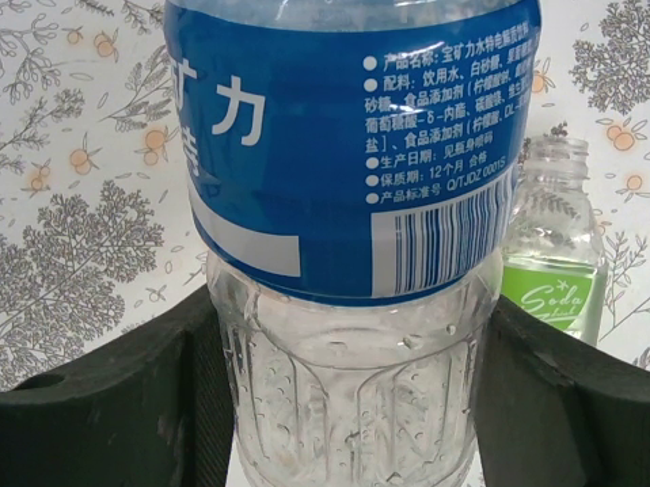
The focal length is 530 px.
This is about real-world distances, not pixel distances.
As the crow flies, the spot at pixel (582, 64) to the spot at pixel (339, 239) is two hundred seventy millimetres.
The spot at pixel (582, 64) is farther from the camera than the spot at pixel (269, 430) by one hundred sixty-six millimetres.
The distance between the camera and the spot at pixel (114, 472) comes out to seventy-four millimetres.
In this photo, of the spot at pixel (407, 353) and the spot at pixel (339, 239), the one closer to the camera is the spot at pixel (339, 239).
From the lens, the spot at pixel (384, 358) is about one hundred three millimetres away.
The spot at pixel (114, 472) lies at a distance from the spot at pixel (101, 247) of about two hundred seventy-three millimetres.
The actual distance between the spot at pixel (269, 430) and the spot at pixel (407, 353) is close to thirty-eight millimetres.
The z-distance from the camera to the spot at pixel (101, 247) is three hundred twenty-four millimetres.
